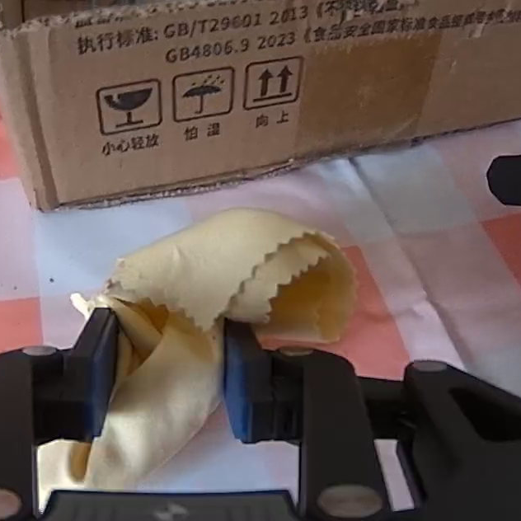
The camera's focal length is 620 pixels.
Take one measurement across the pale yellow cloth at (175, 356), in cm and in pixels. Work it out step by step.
True span ≈ 4.0 cm
Endpoints: (113, 271), (215, 410)
Span in pixels = sqrt((215 - 113)^2 + (410 - 271)^2) = 172 px
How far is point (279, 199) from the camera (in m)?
0.227
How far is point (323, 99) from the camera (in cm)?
21.2
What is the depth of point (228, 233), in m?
0.136
